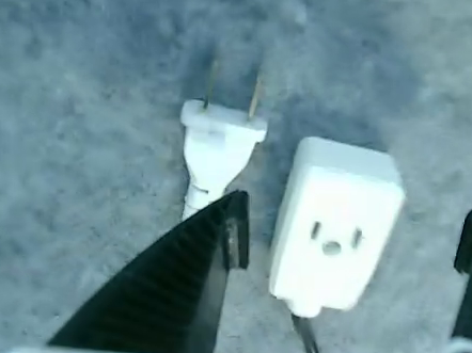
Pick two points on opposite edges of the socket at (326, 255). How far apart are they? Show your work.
Real size ≈ 5.6 cm
Endpoints: (309, 317), (358, 147)
Size in the image = √((358 − 309)² + (317 − 147)²) = 177 px
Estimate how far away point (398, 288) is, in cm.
16.3
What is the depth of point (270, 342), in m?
0.172
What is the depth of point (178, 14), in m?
0.132
